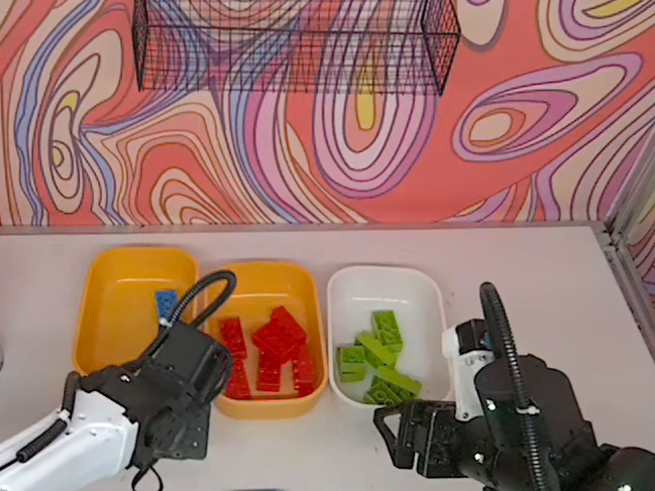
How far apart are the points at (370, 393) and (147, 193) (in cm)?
50.4
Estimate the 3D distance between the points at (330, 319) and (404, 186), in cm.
32.3
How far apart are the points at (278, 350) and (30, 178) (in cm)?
51.2
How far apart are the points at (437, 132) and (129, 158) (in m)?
0.488
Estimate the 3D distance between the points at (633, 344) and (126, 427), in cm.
85.6
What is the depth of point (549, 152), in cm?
118.4
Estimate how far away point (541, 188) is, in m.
1.247
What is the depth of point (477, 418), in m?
0.674
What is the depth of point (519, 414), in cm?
55.0
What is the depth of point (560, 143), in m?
1.168
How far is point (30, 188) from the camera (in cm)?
122.2
